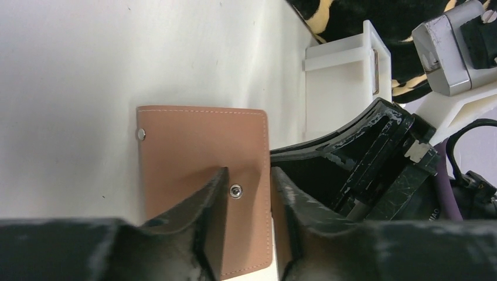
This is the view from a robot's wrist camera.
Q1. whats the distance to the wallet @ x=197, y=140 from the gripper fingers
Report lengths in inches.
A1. 1.4 inches.

